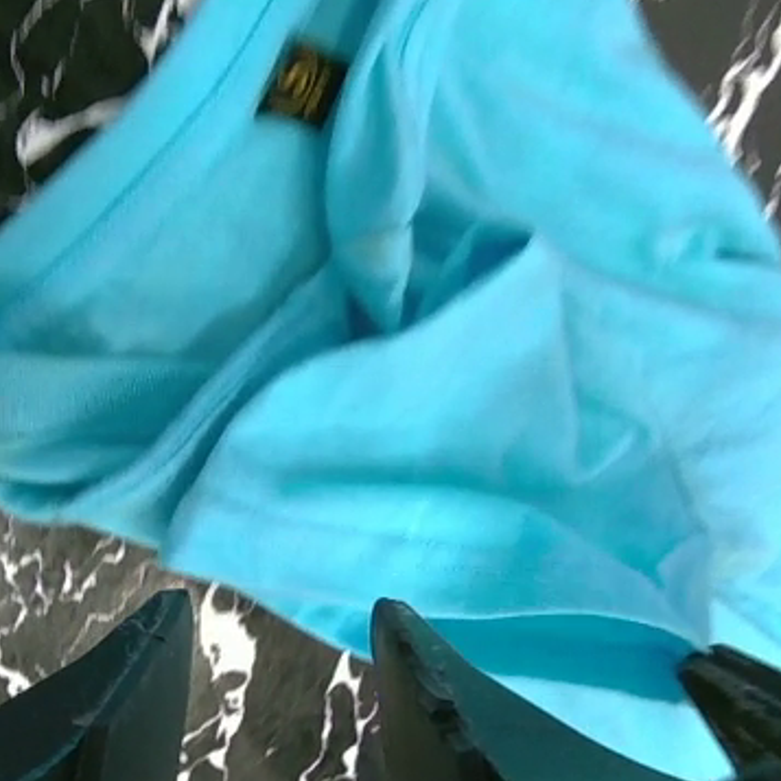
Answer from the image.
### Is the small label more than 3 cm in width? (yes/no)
No.

